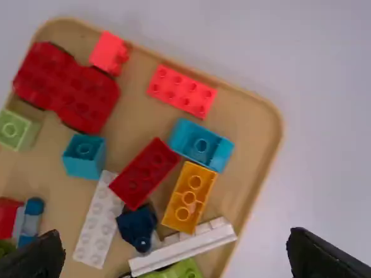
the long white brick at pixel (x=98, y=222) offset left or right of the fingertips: Left by 3.0 inches.
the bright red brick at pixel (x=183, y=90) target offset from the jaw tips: Right by 0.3 inches; up by 0.8 inches; forward by 7.0 inches.
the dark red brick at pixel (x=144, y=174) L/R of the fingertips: Left.
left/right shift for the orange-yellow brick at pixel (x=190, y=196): Right by 0.6 inches.
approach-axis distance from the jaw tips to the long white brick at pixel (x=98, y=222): 4.7 inches.
